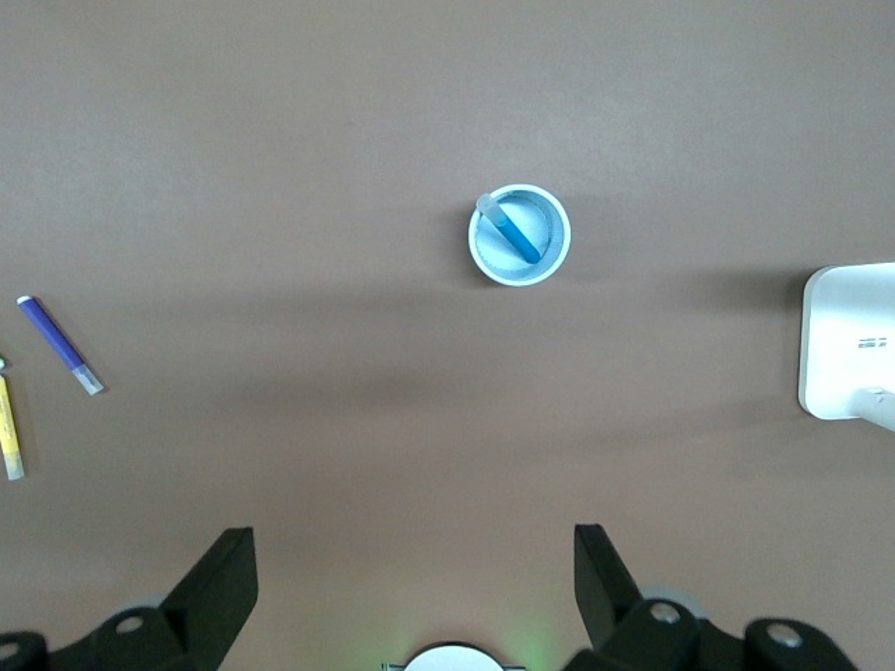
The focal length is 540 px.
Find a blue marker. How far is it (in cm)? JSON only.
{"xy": [32, 308], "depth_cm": 60.6}
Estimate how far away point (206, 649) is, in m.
0.119
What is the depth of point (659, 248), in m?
0.567
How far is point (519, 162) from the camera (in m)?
0.555
